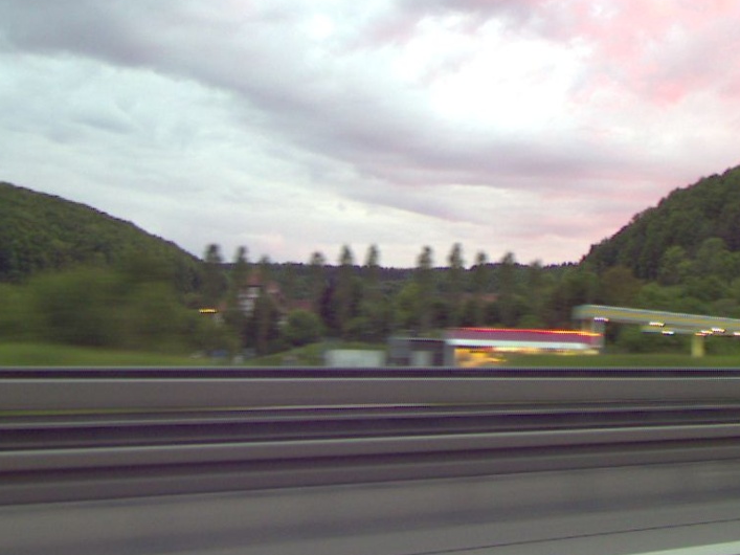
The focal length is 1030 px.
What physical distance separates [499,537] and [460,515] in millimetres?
901

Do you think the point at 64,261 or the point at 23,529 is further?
the point at 64,261

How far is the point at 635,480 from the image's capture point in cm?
1060

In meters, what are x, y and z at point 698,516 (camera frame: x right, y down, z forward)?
(2.75, 1.93, 8.65)

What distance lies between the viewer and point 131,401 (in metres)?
6.71

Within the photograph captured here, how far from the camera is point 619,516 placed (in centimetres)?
847

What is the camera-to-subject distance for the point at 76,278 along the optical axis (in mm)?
67516

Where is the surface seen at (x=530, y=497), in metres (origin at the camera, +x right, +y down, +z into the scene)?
(1.35, 1.80, 8.69)

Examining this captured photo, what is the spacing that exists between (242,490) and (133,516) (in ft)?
3.52

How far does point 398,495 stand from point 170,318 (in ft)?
161

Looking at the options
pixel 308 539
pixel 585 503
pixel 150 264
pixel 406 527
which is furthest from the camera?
pixel 150 264

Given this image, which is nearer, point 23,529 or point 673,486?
point 23,529

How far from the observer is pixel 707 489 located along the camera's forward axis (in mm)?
10128

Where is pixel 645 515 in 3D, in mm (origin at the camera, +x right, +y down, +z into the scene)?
(2284, 1906, 8556)

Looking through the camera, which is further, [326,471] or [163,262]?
[163,262]

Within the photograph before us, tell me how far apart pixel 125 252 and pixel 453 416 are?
57942 millimetres

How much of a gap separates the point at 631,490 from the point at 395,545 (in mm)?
3229

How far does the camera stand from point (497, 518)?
8181mm

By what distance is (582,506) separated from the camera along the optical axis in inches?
350

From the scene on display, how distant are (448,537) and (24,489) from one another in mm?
3031

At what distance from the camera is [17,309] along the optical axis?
5114 cm

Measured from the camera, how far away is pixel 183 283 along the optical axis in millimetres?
67422

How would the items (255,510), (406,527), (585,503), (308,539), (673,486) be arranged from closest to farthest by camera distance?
(308,539)
(406,527)
(255,510)
(585,503)
(673,486)
